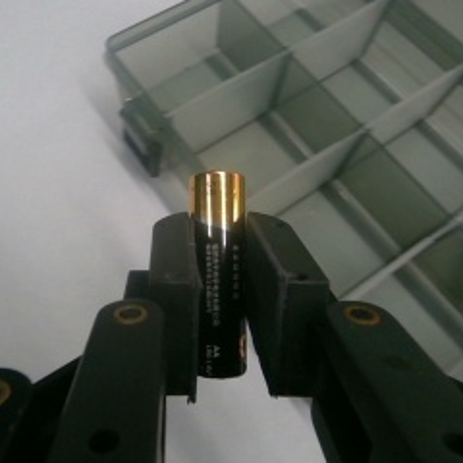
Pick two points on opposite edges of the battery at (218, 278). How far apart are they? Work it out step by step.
Actual size ≈ 4.4 cm
Edges: (218, 172), (218, 377)
Size in pixels = 377 - 172 = 205 px
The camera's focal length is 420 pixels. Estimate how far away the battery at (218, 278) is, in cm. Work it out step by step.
Depth = focal length · actual size / size in pixels = 420 · 4.4 / 205 = 9.0 cm
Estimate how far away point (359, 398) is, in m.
0.054
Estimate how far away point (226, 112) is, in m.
0.193
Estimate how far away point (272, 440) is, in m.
0.163
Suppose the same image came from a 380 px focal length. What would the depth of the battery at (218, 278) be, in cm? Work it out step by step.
Depth = focal length · actual size / size in pixels = 380 · 4.4 / 205 = 8.2 cm
